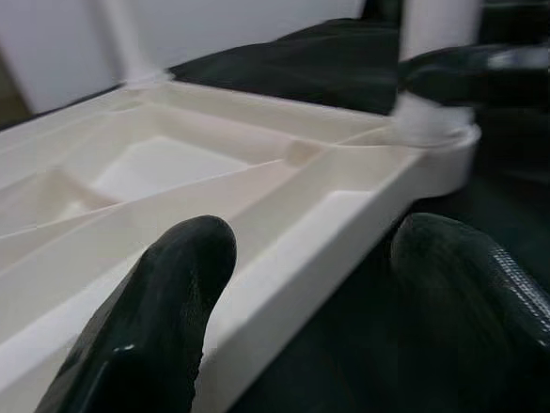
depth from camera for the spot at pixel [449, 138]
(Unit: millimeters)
Around 232 millimeters.
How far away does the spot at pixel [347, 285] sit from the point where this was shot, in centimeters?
Around 19.8 centimeters.
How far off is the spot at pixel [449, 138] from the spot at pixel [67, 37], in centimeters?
Around 45.7 centimeters.
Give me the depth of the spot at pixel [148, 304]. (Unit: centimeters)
Around 6.3 centimeters.
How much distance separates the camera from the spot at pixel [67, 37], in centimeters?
Around 46.6 centimeters.
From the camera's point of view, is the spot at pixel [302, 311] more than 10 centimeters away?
Yes.
